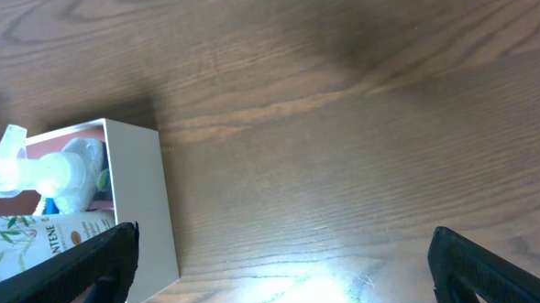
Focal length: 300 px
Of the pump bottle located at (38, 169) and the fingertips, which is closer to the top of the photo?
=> The pump bottle located at (38, 169).
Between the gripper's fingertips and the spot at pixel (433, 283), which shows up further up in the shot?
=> The gripper's fingertips.
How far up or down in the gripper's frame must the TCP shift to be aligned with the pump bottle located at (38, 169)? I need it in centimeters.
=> Down: 4.9 cm.
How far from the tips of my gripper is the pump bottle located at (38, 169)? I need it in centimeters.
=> 24.6 cm.
